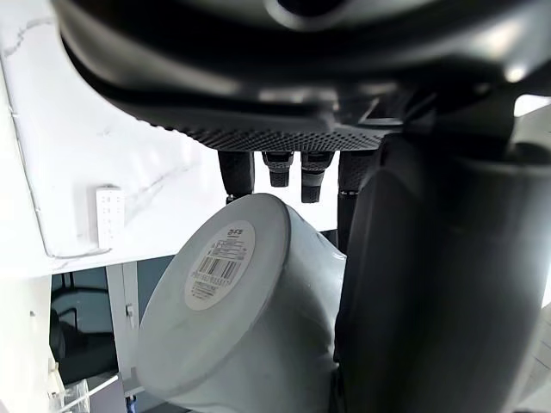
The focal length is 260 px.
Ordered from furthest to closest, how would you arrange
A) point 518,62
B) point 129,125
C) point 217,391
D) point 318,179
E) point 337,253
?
point 129,125, point 318,179, point 337,253, point 217,391, point 518,62

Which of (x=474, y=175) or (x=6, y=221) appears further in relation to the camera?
(x=6, y=221)

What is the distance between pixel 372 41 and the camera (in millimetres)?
43

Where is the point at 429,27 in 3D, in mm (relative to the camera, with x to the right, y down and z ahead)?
(22, -30, 41)

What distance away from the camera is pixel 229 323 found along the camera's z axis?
6.9 cm

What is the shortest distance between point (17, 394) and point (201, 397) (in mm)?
618

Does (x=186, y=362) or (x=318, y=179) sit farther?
(x=318, y=179)

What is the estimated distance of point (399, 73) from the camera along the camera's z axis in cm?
4.7

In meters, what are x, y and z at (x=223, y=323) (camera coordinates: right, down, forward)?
(-0.018, 0.029, 0.071)

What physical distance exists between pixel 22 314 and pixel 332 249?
2.325ft

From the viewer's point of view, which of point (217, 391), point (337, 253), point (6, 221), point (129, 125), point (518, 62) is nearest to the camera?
point (518, 62)

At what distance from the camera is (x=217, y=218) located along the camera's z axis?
11.1cm

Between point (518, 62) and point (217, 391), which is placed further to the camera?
point (217, 391)

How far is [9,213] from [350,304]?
72.5 cm

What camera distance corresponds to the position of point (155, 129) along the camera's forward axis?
0.747 meters

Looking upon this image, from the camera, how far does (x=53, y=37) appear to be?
1.792 feet

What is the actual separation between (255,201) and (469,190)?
0.067 m

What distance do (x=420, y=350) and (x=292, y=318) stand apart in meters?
0.031

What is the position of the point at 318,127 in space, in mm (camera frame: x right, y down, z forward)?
(7, -22, 61)

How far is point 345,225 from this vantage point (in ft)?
0.441

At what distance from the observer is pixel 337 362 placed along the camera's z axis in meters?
0.072

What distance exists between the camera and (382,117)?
0.183 feet
